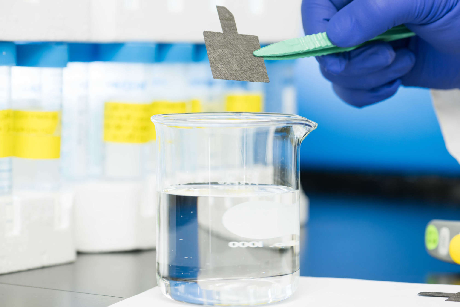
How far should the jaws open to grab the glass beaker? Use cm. around 6.8 cm
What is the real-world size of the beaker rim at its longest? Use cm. around 8.0 cm
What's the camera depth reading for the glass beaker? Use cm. around 33.5 cm
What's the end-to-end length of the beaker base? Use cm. around 6.4 cm
